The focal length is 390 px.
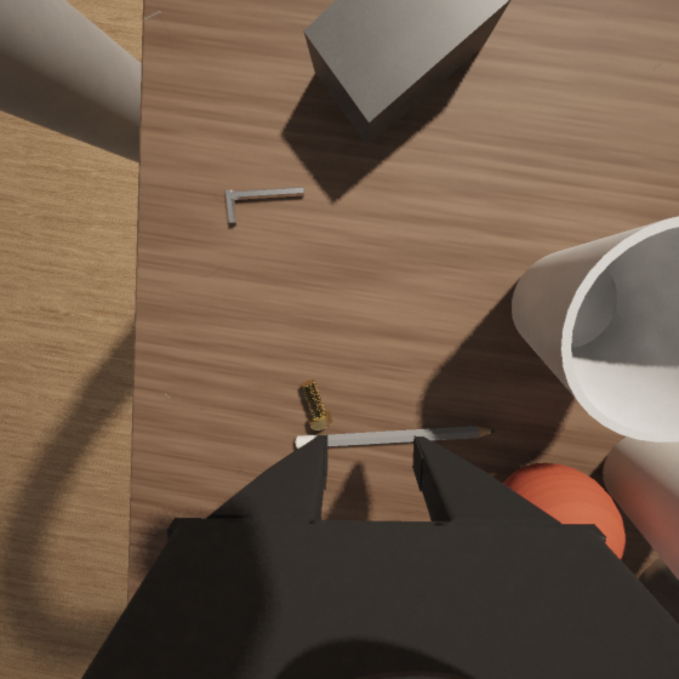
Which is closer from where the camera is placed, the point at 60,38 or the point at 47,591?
the point at 60,38

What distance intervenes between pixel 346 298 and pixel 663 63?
175 millimetres

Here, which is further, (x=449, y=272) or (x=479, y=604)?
(x=449, y=272)

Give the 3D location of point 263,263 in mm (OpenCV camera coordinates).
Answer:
(-39, -39, 203)

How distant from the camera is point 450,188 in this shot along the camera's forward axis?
7.48 inches

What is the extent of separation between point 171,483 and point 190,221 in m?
0.15

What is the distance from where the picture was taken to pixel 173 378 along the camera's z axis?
22.1cm

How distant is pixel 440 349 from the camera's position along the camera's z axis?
20.8 cm

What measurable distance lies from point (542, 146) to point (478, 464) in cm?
16.7

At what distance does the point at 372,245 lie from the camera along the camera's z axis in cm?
19.8

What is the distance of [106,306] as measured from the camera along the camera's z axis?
1058mm

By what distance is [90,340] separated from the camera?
108.3 cm

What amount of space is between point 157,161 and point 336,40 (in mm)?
104

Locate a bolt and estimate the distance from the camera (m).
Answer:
[317, 406], 0.210 m

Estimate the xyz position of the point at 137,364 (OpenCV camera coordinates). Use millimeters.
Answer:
(-113, 14, 220)

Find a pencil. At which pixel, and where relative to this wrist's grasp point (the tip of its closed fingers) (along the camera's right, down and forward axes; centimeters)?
(399,435), offset (2.0, 0.6, 4.9)

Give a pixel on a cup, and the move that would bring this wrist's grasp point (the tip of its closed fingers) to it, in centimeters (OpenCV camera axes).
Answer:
[611, 326], offset (12.2, -5.3, 3.0)

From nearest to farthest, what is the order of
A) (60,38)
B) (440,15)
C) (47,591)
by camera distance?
(440,15), (60,38), (47,591)

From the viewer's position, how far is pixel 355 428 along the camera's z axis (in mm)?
222

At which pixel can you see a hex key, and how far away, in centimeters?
(257, 194), 19.2 centimeters

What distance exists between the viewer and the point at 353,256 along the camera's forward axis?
200mm
